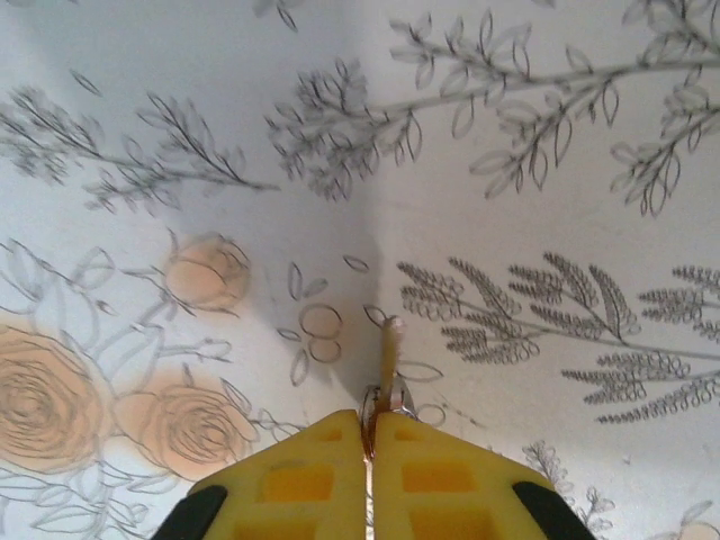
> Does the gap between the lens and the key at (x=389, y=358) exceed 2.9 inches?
Yes.
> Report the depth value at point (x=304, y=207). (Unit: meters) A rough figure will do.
0.09 meters.
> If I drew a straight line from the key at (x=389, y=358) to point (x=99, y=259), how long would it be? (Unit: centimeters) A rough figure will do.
7 centimeters.
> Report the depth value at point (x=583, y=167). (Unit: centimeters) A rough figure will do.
8 centimeters.
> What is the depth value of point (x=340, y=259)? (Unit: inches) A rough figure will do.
4 inches.
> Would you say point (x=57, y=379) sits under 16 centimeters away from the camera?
Yes.
